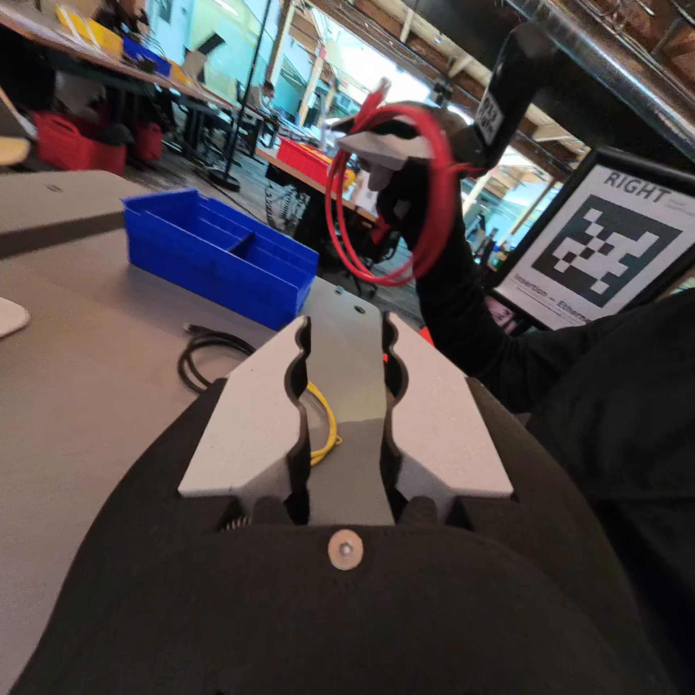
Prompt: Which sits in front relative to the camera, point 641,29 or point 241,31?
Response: Point 641,29.

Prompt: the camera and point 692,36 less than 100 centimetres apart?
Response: No.

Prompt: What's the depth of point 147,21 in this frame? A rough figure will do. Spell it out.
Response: Two hundred ninety-four centimetres.

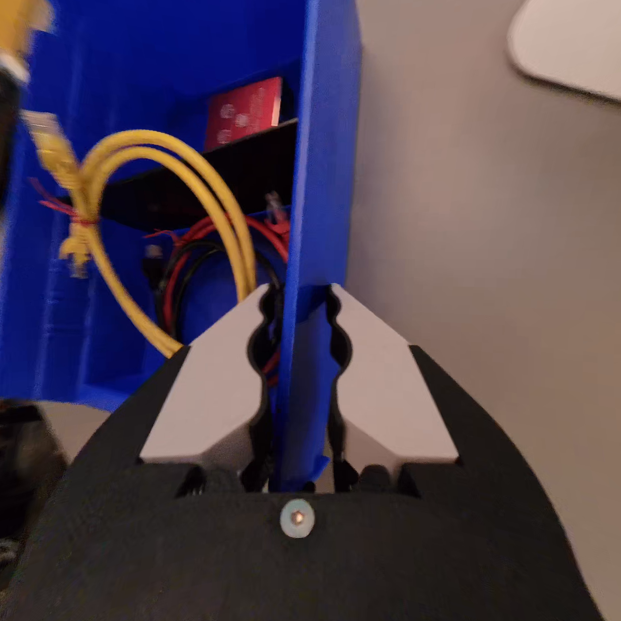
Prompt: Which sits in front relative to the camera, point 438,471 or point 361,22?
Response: Point 438,471.

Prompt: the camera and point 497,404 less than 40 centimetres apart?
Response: Yes.

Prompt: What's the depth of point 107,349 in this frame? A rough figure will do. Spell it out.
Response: Twenty-three centimetres.

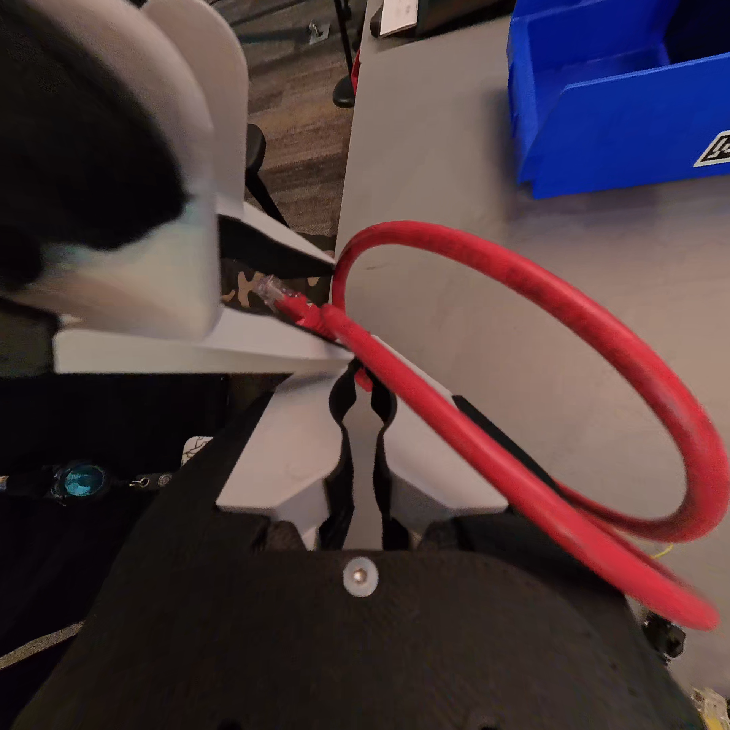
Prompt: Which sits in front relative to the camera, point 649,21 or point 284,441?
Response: Point 284,441.

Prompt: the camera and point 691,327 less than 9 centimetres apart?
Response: No.

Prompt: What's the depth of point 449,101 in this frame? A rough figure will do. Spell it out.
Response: Thirty-eight centimetres.

